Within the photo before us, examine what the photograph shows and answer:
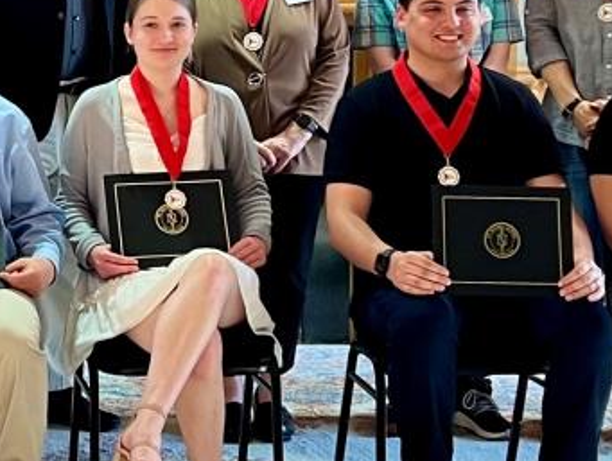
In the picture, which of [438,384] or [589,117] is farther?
[589,117]

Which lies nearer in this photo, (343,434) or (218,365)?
(218,365)

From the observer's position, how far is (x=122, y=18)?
375 cm

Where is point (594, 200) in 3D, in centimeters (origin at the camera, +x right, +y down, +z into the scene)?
(64, -7, 321)

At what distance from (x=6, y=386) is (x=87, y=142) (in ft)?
2.14

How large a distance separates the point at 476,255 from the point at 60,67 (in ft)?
4.10

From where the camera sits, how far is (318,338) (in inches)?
209

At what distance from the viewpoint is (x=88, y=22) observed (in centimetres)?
365

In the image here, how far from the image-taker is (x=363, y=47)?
12.8 feet

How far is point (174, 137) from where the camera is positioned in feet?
10.7

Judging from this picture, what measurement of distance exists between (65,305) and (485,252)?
1.08m

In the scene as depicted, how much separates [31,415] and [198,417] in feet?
1.09

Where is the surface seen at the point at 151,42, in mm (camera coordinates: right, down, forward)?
(-346, -422, 3224)

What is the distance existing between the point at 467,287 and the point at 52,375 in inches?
51.7

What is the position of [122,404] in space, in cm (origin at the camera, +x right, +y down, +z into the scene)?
(-54, 51, 427)

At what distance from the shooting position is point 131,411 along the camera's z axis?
4.18 meters

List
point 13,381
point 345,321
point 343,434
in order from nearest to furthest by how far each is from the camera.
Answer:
1. point 13,381
2. point 343,434
3. point 345,321

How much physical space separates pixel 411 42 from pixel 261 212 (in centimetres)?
51

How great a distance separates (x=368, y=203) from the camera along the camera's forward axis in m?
3.14

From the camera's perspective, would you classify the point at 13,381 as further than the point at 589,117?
No

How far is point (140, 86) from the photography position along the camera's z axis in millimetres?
3266

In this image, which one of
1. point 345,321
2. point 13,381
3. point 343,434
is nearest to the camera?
point 13,381

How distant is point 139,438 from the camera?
2.82 m
